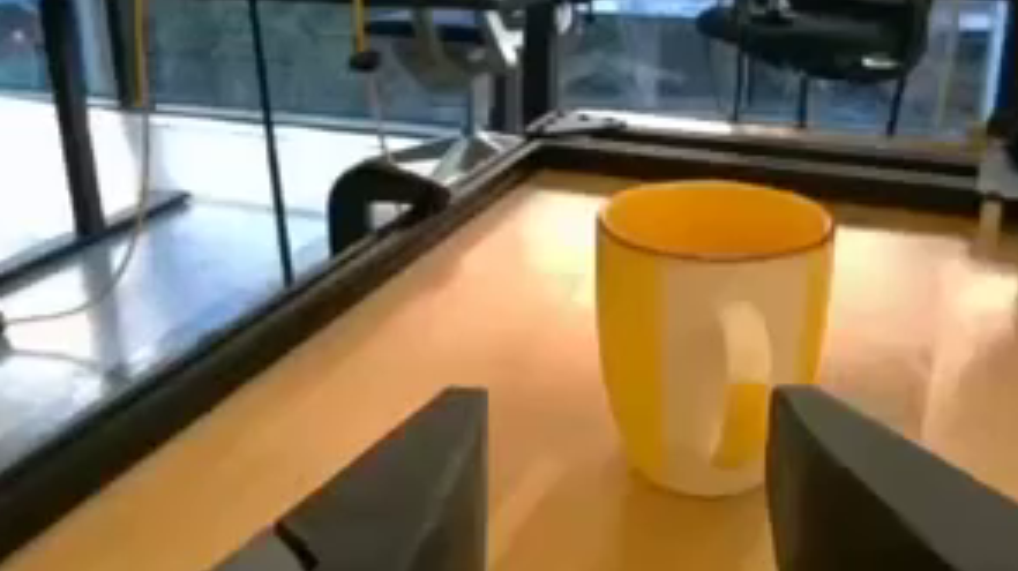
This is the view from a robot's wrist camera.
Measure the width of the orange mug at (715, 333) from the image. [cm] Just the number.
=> 8.2
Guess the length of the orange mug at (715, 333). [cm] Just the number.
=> 12.3
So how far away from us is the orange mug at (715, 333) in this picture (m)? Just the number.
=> 0.381
